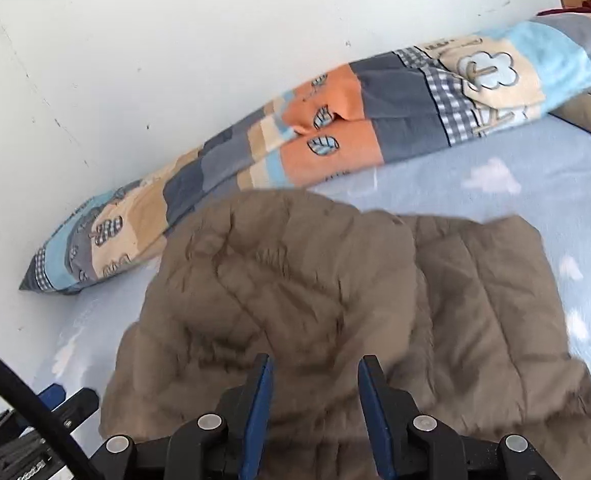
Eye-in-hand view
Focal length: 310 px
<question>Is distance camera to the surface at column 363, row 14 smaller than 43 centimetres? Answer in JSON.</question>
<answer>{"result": false}</answer>
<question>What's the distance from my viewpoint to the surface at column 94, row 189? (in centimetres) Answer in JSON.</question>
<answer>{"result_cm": 114.6}</answer>
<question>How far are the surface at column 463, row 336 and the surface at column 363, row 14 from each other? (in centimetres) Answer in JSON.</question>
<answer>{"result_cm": 92.3}</answer>
